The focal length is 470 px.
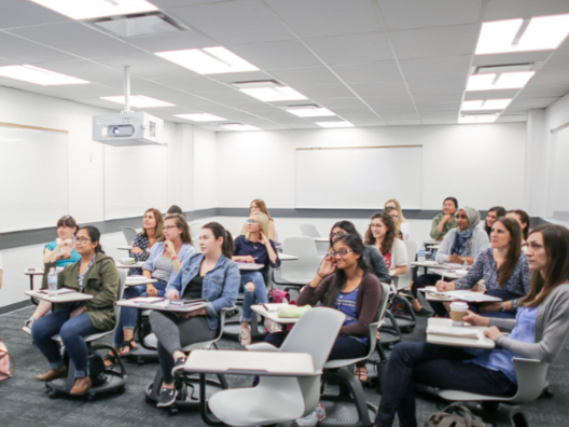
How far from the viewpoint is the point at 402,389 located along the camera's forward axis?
2578 millimetres

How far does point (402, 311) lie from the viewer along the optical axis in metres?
5.68

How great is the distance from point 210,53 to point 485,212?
7120mm

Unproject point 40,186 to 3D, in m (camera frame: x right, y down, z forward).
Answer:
(-3.30, -0.37, 6.35)

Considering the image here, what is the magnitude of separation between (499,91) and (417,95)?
3.38ft

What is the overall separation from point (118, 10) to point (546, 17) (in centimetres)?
313

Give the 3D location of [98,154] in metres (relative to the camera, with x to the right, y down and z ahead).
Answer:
(-2.93, -0.93, 7.43)

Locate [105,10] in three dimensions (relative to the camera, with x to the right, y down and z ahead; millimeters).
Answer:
(-1267, -1434, 3325)

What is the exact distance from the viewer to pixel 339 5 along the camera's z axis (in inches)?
127

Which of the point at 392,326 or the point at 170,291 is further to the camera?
the point at 392,326

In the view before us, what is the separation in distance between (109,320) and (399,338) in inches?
105

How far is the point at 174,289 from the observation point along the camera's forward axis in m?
3.72

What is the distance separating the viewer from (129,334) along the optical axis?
4.40m

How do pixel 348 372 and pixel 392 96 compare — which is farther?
pixel 392 96

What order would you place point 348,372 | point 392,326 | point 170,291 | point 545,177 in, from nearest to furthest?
point 348,372, point 170,291, point 392,326, point 545,177

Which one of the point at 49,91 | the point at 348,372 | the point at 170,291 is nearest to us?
the point at 348,372

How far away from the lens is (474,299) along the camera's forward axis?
3.31 meters

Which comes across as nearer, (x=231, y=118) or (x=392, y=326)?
(x=392, y=326)

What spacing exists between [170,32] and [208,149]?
7.02m

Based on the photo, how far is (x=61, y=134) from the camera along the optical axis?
6.70 meters

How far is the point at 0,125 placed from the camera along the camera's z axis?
5738 millimetres

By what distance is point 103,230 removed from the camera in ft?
24.8

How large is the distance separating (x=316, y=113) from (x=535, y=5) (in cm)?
517
